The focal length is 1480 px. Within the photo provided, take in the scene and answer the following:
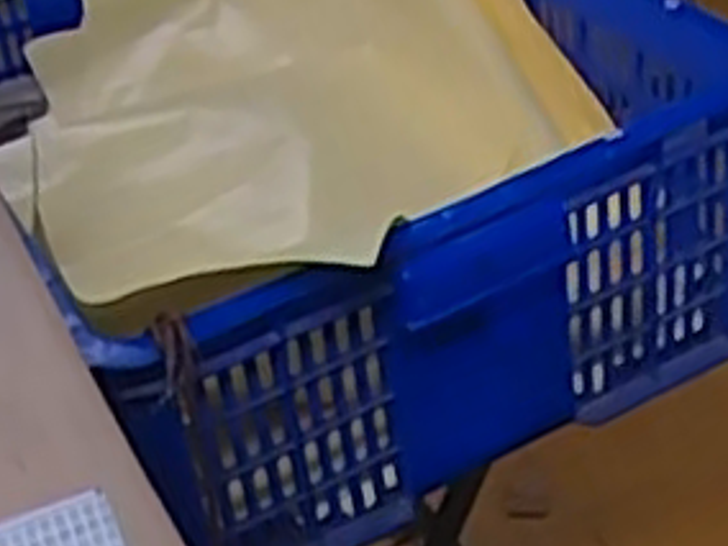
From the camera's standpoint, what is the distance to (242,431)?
80.1cm

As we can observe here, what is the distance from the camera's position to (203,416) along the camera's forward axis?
2.348 ft

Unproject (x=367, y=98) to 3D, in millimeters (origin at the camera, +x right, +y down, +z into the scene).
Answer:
(3, -120, 1018)

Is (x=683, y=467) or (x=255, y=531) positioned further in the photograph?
(x=683, y=467)

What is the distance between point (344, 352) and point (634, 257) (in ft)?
0.61

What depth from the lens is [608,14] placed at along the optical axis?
922 mm

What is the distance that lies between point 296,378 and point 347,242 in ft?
0.85

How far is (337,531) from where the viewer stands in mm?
800

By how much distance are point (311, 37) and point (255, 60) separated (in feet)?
0.16

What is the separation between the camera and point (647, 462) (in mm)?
1545

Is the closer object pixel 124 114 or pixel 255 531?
pixel 255 531

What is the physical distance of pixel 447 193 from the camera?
1.00 m

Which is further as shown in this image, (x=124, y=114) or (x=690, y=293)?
(x=124, y=114)

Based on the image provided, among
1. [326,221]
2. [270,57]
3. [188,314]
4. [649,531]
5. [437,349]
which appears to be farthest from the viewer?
[649,531]

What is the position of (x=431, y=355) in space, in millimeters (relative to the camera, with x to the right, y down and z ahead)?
(34, 42, 750)

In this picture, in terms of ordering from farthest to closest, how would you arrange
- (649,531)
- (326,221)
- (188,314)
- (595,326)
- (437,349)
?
(649,531), (326,221), (595,326), (437,349), (188,314)

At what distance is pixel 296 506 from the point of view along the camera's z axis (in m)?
0.78

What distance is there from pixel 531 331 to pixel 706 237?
0.413 ft

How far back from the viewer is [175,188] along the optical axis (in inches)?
37.55

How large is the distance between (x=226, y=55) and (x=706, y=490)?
705 millimetres

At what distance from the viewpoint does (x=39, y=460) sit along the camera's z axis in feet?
1.68

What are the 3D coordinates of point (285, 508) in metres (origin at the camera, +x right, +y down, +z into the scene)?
(-0.041, 0.123, 0.775)

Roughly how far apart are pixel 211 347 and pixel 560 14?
0.41 meters
